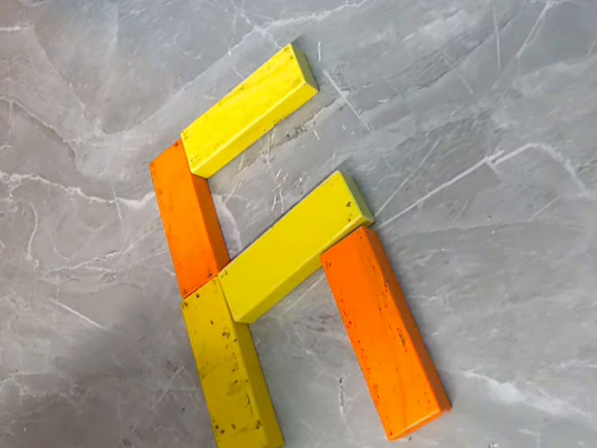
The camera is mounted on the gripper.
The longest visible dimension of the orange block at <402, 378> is 89 mm.
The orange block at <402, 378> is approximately 32 mm in width.
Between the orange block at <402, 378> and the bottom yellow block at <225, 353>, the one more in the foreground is the orange block.
